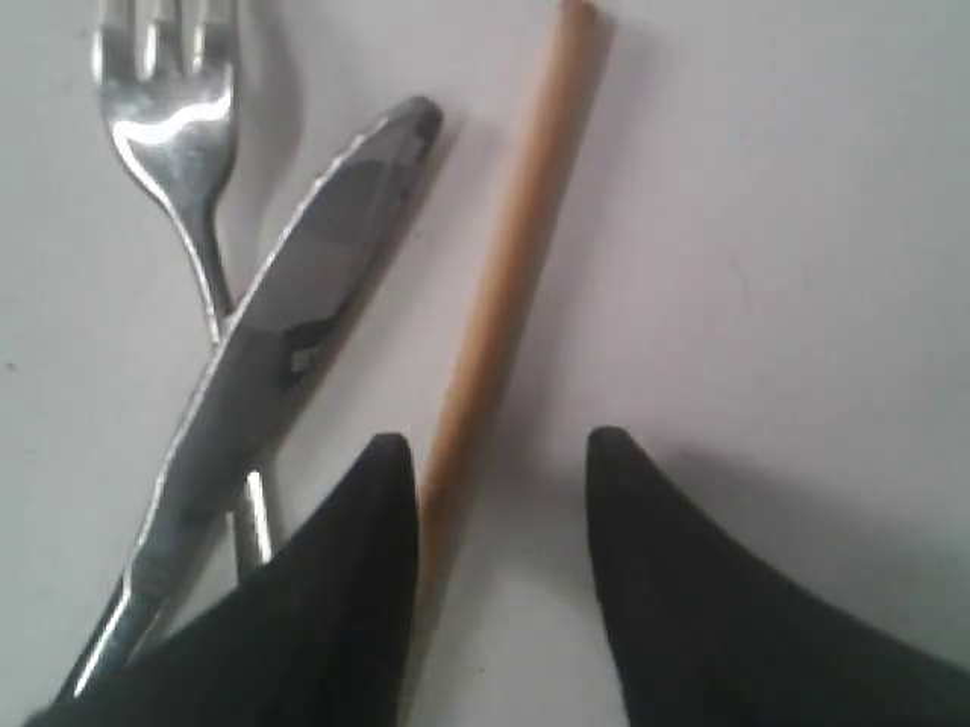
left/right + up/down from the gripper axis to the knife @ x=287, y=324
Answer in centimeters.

3.5 centimeters left and 2.5 centimeters up

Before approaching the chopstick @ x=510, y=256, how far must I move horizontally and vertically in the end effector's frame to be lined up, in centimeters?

0.6 centimeters right and 3.8 centimeters up

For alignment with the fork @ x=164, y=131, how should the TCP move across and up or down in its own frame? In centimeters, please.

5.7 centimeters left and 5.8 centimeters up

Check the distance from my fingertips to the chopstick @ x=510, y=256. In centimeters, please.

roughly 4.7 centimeters

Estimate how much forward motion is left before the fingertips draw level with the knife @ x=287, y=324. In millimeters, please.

roughly 27 millimeters

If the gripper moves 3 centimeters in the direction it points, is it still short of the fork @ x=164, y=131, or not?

yep

